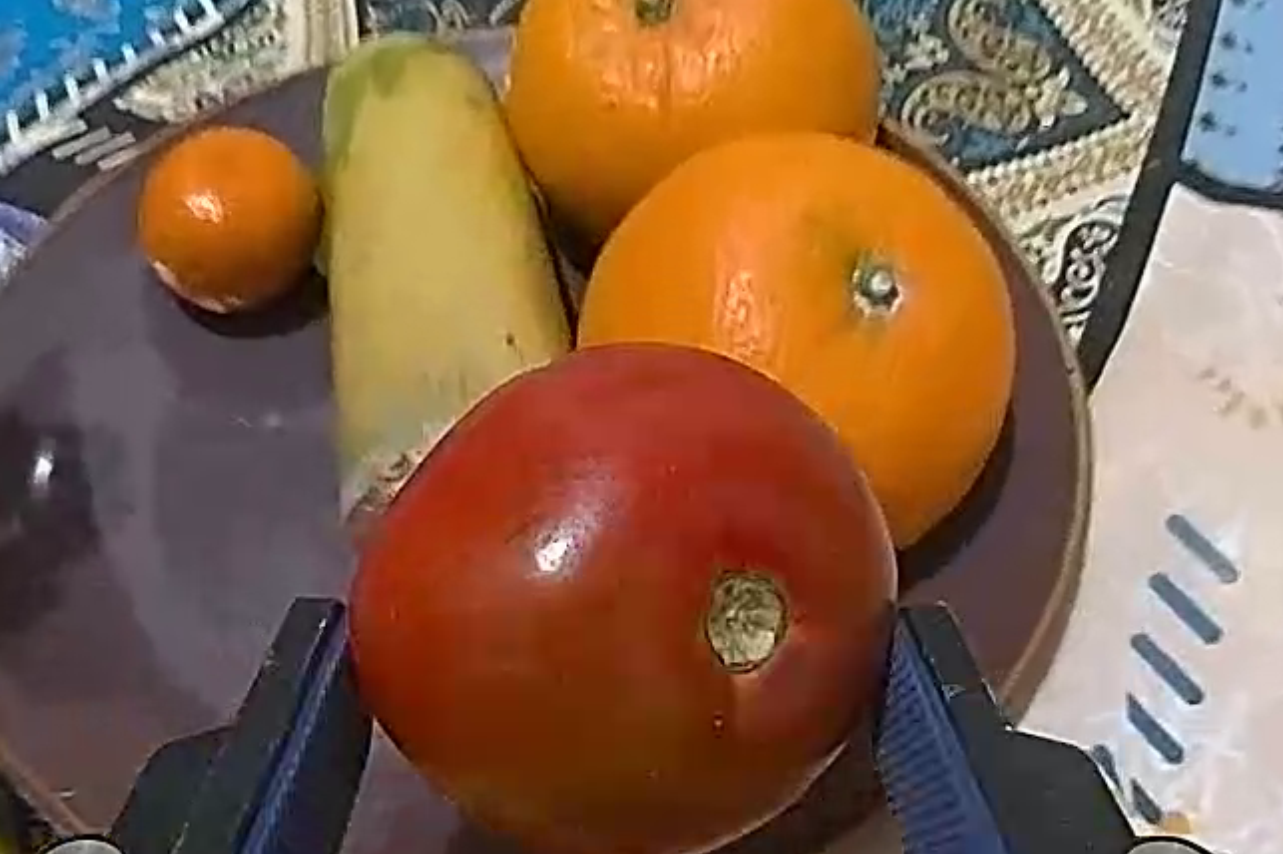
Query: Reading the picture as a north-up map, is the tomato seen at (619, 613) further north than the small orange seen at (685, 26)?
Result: No.
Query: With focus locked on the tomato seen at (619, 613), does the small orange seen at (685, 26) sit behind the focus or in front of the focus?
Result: Behind the focus.
